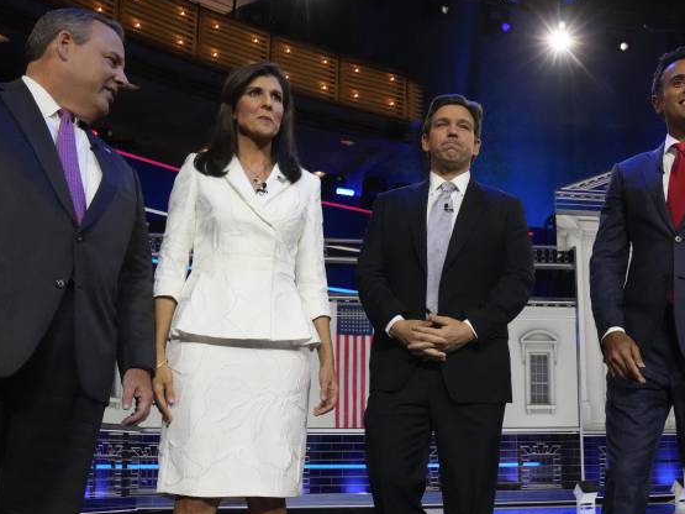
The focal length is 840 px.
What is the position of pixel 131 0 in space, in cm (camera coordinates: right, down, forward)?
(-300, -364, 1208)

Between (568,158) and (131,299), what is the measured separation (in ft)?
44.7

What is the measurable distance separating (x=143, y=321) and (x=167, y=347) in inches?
12.8

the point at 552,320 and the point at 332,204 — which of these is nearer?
the point at 552,320

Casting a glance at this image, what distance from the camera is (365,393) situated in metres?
6.61

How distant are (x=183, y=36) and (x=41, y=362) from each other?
11.5m

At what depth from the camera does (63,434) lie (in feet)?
5.97

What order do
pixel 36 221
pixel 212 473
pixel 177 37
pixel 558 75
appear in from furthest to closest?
pixel 558 75 > pixel 177 37 > pixel 212 473 > pixel 36 221

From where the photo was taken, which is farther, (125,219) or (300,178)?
(300,178)

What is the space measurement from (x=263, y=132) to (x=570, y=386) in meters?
5.13

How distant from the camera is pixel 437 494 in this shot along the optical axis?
22.3ft

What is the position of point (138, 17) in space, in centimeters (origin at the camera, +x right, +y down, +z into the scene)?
(-291, -341, 1215)

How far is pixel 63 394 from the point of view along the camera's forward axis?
1.80m

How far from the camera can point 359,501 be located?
6.34 meters

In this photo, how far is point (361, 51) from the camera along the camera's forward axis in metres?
15.0

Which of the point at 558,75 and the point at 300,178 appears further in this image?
the point at 558,75

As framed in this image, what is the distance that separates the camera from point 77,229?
1832 mm

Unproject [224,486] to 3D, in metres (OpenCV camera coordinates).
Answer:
(-0.31, 0.61, 2.24)

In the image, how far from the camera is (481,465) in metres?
2.48

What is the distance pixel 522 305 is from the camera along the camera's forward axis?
8.76 ft

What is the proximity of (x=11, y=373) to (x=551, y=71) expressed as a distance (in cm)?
1444

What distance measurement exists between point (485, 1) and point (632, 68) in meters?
3.05

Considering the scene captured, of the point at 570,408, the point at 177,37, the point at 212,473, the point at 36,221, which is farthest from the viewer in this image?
the point at 177,37
